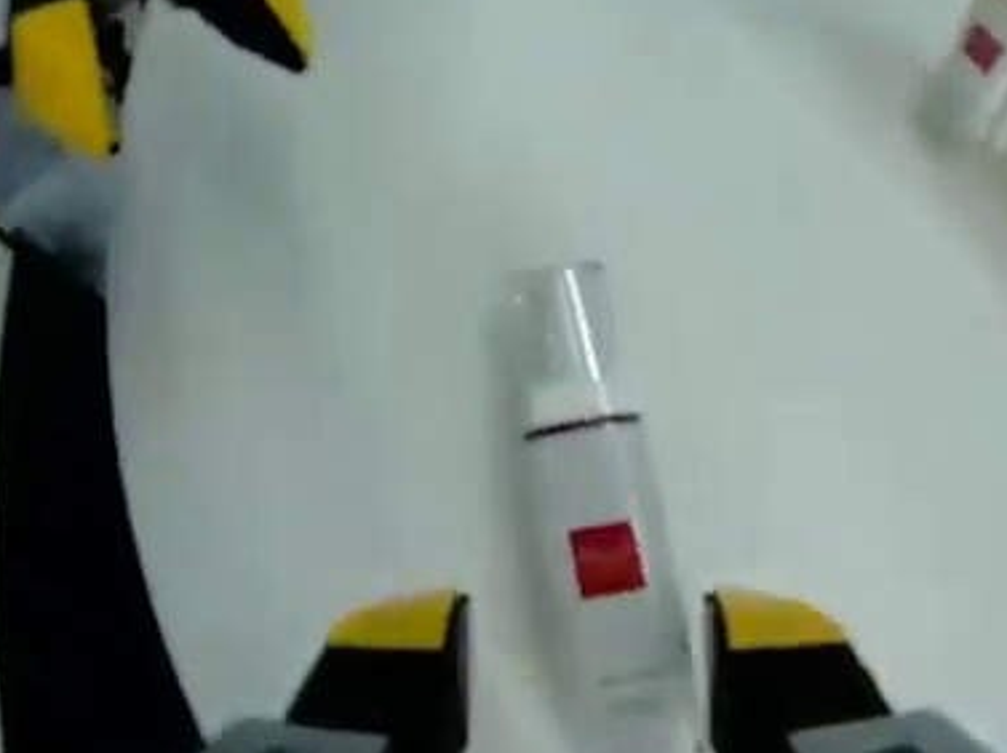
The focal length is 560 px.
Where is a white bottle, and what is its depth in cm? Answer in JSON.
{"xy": [618, 647], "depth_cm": 10.1}
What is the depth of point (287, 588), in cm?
12.9
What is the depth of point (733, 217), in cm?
17.0
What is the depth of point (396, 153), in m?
0.18
